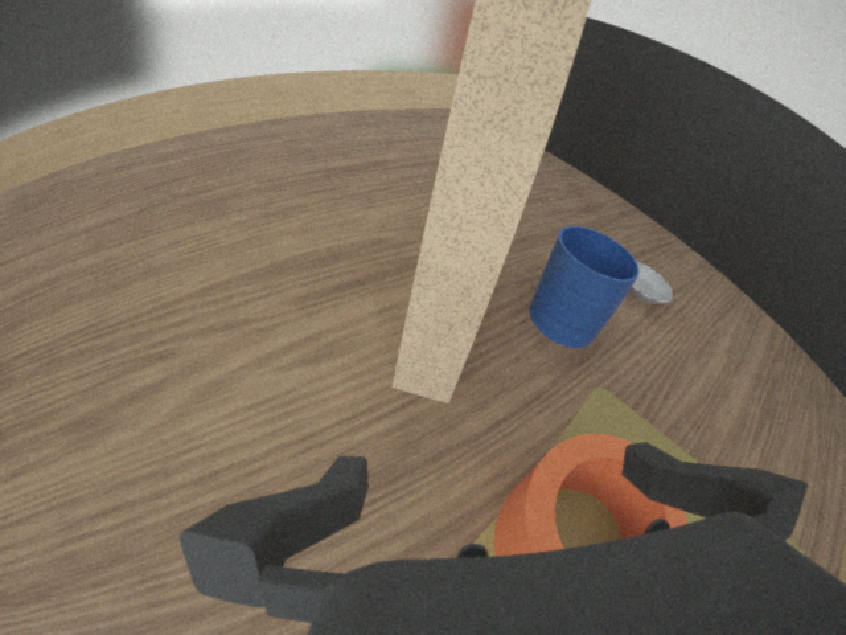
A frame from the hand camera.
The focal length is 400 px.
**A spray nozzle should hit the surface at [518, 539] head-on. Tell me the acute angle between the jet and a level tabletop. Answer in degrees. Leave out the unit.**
0

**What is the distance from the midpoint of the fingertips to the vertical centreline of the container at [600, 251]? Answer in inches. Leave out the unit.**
9.8

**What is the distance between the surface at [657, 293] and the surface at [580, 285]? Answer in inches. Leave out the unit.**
8.6

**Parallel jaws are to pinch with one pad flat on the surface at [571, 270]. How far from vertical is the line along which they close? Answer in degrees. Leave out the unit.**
90

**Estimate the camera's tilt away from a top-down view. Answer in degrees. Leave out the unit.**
47

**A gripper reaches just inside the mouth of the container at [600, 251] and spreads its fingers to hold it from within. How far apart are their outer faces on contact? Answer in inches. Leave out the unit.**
2.9

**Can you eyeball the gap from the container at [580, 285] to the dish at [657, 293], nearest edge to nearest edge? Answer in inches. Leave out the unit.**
3.1

